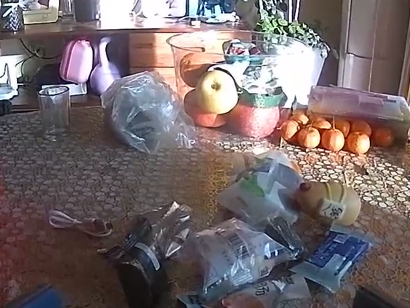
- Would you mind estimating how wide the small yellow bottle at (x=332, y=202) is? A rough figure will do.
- 4 cm
